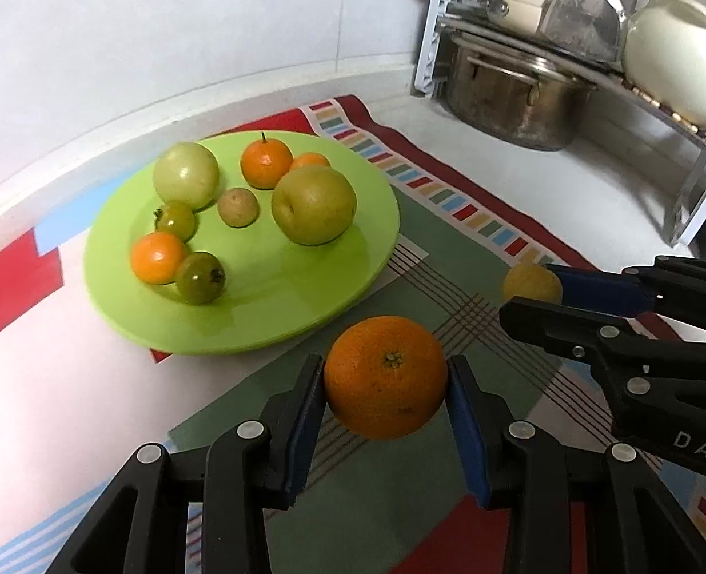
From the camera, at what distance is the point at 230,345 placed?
0.16 meters

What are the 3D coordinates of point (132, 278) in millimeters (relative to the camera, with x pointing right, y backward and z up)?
(-136, -186, 4)

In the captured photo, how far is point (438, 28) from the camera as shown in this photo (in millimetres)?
350

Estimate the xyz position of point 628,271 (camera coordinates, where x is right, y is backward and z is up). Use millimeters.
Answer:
(124, -123, 6)

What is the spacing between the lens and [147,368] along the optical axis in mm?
164

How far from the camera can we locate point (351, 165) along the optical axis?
264mm

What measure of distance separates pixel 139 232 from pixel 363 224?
16.0cm

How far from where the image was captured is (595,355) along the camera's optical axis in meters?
0.09

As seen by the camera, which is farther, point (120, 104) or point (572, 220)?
point (572, 220)

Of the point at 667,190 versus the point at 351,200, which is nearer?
the point at 351,200

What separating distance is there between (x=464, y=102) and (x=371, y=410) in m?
0.40

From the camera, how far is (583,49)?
0.807 ft

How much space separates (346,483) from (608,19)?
0.45 m

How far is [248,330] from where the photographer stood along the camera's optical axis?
0.17 metres

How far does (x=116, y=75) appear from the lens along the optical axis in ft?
0.67

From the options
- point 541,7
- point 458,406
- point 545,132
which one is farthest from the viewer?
point 545,132

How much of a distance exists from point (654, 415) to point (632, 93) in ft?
1.13
